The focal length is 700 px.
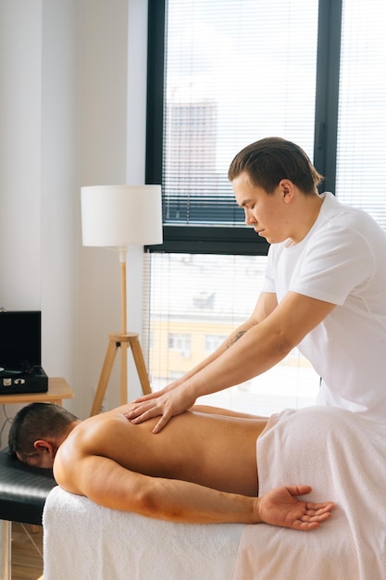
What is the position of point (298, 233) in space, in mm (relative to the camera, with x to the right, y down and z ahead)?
(295, -156, 1967)

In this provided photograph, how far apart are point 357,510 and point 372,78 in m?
2.56

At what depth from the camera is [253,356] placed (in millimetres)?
1776

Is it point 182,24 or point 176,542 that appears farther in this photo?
point 182,24

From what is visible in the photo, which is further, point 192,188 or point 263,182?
point 192,188

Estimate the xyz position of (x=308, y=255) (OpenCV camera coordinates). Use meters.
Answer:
(0.30, -0.09, 1.83)

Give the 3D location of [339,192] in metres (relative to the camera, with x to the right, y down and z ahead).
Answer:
(0.74, -0.50, 3.59)

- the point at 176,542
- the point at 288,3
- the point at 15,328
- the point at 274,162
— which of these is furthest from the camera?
the point at 288,3

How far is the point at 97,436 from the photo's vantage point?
67.4 inches

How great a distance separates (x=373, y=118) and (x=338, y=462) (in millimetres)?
2376

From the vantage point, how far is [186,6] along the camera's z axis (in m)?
3.68

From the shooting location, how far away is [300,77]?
3.58 metres

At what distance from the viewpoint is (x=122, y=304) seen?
3.20 metres

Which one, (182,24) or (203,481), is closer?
(203,481)

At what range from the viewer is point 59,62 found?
3254 millimetres

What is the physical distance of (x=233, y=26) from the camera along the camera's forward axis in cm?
362

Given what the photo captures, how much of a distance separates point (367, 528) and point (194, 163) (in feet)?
8.44

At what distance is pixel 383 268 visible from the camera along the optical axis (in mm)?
1820

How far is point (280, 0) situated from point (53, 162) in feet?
4.70

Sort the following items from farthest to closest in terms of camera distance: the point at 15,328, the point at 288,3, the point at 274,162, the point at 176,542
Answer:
the point at 288,3 → the point at 15,328 → the point at 274,162 → the point at 176,542

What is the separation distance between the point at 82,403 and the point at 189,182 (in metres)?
1.29

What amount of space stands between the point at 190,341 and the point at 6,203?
1.23 metres

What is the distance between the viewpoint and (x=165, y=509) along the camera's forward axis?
153 centimetres
